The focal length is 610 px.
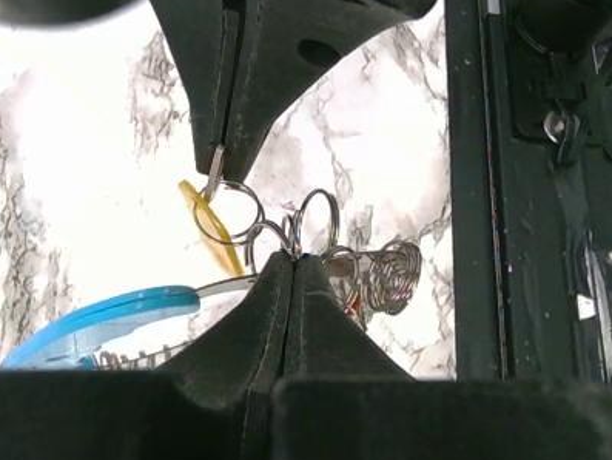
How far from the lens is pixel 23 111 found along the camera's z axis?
37.9cm

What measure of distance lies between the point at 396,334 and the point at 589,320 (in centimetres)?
13.1

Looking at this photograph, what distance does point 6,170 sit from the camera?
366mm

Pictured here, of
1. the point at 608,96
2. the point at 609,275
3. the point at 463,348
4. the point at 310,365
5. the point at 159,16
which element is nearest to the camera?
the point at 310,365

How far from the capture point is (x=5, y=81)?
0.384 m

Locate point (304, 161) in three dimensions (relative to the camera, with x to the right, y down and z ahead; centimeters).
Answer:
(-0.1, -4.5, 39.7)

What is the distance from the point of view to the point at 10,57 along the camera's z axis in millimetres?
389

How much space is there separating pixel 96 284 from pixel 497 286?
0.250 m

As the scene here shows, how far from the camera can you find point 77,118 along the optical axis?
0.383 m

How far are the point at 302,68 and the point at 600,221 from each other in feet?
1.200

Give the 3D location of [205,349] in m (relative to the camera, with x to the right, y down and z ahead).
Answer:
(-0.015, 0.017, 0.089)

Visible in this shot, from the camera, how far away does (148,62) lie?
403 mm

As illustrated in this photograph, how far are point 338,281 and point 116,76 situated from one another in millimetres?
290

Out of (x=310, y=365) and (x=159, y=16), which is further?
(x=159, y=16)

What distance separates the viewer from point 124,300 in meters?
0.157

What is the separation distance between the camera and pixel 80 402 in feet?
0.112

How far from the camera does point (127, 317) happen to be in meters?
0.158

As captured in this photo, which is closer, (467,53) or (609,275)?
(609,275)

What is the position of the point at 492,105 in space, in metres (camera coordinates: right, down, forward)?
(0.138, -0.092, 0.438)

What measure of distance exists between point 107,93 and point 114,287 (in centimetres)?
12.9

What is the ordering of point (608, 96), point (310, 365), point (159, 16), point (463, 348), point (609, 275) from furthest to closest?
point (608, 96), point (609, 275), point (463, 348), point (159, 16), point (310, 365)

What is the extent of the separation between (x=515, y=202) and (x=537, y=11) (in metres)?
0.144
